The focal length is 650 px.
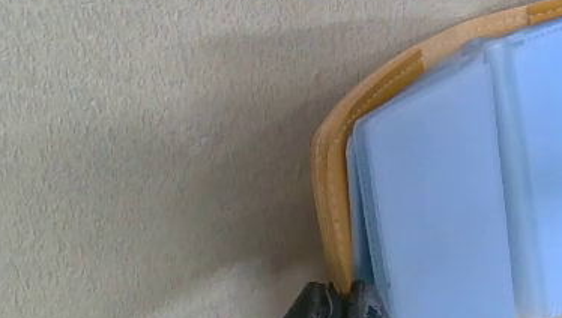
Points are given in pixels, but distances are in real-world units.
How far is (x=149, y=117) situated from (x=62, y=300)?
46 mm

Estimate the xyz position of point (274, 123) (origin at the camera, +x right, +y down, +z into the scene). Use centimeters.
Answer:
(-0.1, -0.9, 16.2)

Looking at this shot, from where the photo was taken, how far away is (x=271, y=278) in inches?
6.74

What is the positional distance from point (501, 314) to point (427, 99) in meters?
0.072

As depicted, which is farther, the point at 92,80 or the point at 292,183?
the point at 292,183

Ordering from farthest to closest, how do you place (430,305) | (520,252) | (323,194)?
(520,252)
(430,305)
(323,194)

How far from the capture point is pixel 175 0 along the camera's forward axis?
148mm

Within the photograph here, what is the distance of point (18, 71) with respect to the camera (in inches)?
5.48

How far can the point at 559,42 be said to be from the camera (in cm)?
16.9

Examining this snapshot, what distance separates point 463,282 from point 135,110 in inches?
3.60

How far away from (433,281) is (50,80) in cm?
9.7

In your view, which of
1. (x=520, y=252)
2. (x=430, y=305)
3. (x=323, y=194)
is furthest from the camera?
(x=520, y=252)

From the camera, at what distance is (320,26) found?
0.529ft

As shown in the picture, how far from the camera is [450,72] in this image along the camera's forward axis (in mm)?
155

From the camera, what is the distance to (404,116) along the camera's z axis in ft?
0.466

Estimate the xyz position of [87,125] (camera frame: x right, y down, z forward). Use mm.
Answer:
(-40, -7, 146)

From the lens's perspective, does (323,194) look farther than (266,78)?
No

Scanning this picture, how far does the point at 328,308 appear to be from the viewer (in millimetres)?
121

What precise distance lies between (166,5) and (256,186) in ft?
0.156

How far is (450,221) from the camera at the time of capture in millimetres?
157

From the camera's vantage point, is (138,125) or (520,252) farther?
(520,252)

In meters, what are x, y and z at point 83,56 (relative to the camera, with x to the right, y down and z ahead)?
(-0.040, -0.021, 0.143)

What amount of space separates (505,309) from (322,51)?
0.090 meters
